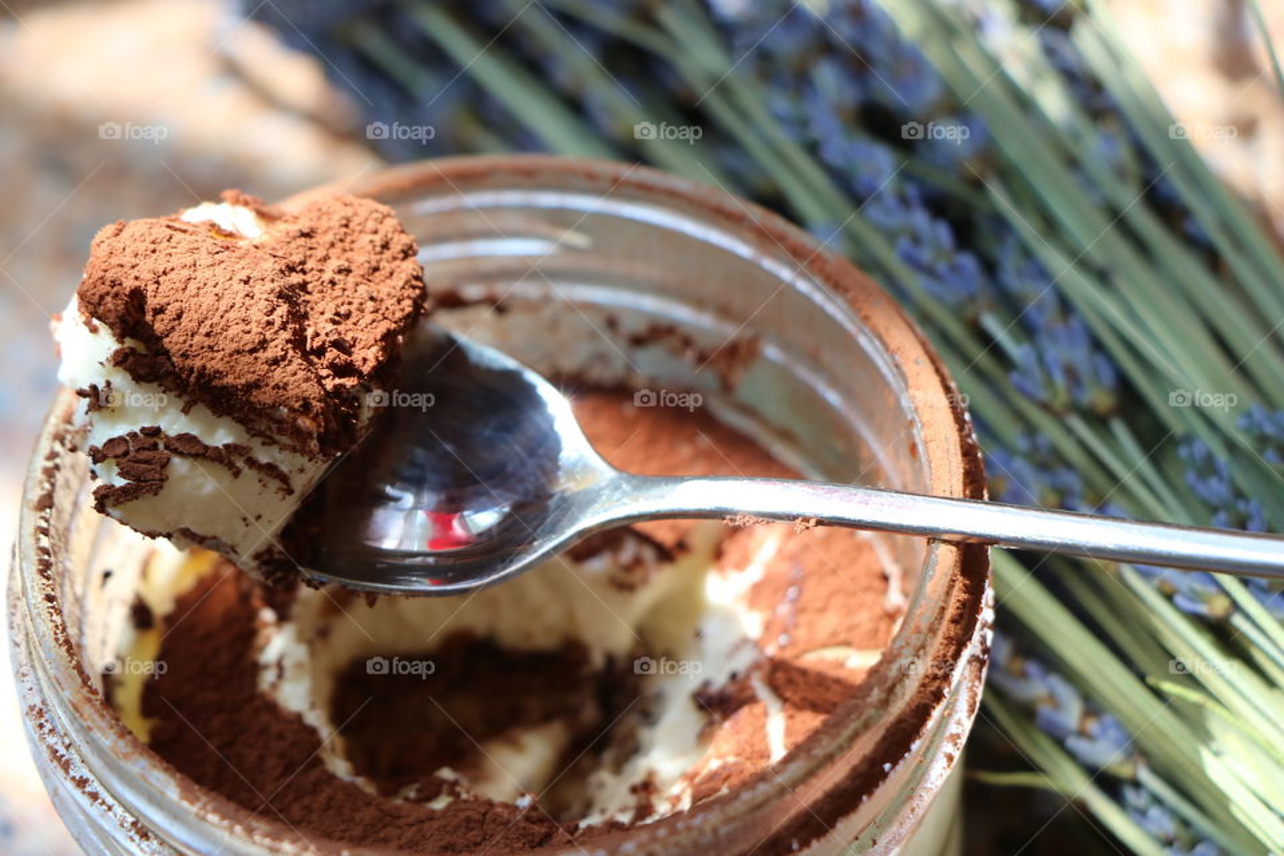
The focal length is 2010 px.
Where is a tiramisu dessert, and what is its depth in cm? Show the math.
Location: (234, 363)
Edge pixels: (117, 518), (360, 199)
Span in pixels = sqrt((360 - 117)**2 + (518 - 199)**2) = 401 px
True span ~ 3.2 cm
Depth = focal length * true span / span in pixels = 2010 * 3.2 / 401 = 16.0 cm
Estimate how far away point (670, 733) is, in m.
0.180
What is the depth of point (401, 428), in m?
0.175
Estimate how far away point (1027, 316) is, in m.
0.197
